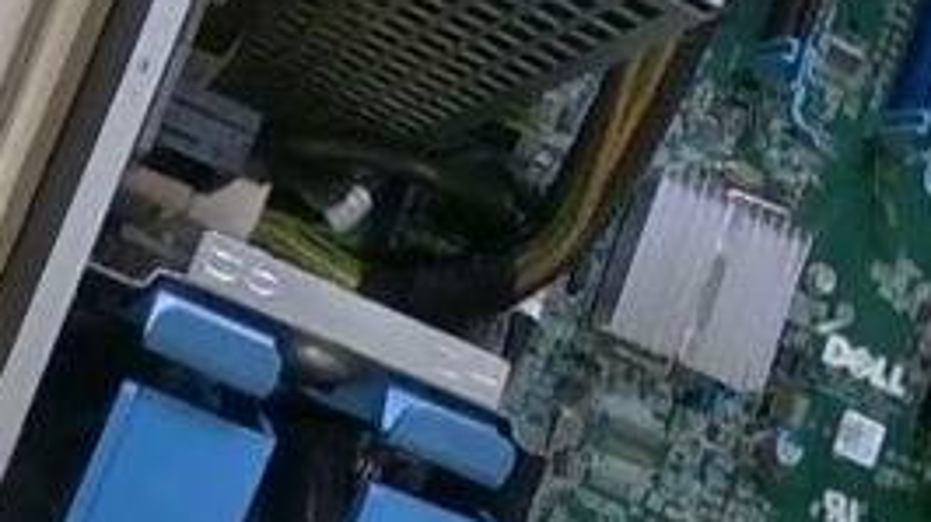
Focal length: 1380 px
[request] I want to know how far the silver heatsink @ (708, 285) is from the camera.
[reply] 32.4 cm
